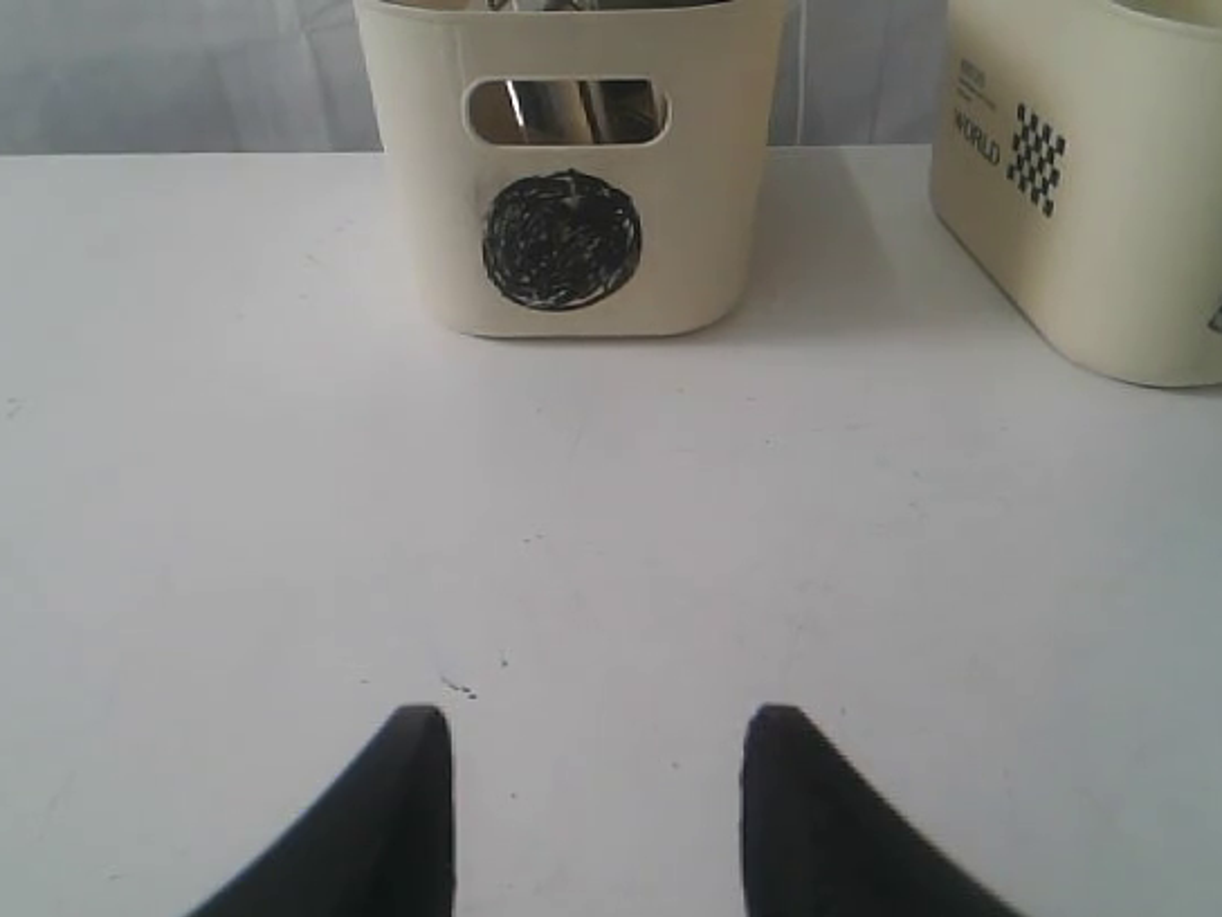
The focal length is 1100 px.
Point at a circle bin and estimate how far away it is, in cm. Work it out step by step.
Pixel: (623, 237)
Edge pixels: (389, 168), (762, 168)
Apparent size = 762 − 389 = 373 px
Physical size ≈ 15.5 cm
Depth = focal length × physical size / apparent size = 1100 × 15.5 / 373 = 45.7 cm
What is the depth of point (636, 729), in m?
0.318
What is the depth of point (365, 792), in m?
0.096
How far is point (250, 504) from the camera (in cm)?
40.9
